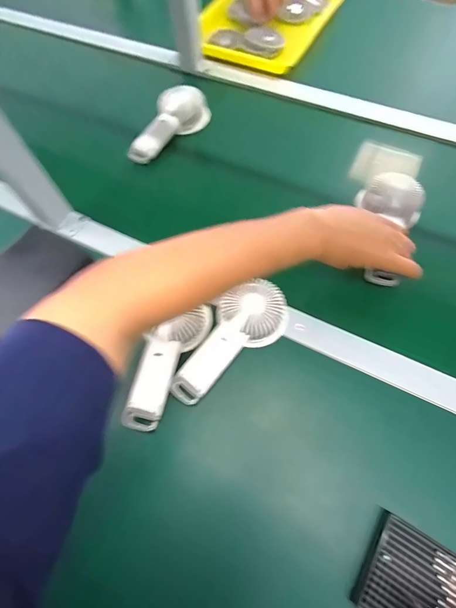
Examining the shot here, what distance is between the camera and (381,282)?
17.72 inches

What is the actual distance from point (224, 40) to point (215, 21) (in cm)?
8.4

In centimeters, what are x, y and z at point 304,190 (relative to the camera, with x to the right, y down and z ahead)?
(16.5, -24.6, 70.8)

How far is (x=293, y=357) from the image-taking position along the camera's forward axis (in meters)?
1.047

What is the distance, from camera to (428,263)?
884 mm

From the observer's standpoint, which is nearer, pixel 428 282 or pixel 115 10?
pixel 428 282

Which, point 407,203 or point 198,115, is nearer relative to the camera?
point 407,203

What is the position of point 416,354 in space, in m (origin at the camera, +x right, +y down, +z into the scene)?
(0.517, 0.139, 0.900)

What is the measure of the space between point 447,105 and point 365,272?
4.954 ft

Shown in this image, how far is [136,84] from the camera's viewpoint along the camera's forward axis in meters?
0.758

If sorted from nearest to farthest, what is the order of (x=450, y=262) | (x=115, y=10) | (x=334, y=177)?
(x=334, y=177) < (x=450, y=262) < (x=115, y=10)

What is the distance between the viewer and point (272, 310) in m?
0.415

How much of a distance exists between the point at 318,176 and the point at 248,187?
6.32 inches

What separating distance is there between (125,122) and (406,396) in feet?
3.270

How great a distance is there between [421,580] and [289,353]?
749 mm

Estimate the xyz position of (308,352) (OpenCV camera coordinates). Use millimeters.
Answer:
(253, 155, 1037)

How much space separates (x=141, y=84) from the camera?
759mm

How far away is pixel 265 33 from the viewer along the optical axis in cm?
66.6

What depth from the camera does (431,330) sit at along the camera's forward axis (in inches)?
33.68

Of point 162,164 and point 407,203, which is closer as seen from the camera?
point 407,203

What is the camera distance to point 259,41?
0.675m

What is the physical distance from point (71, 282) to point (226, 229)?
0.453 feet

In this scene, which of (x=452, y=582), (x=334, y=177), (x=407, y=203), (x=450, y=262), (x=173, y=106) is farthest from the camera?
(x=450, y=262)
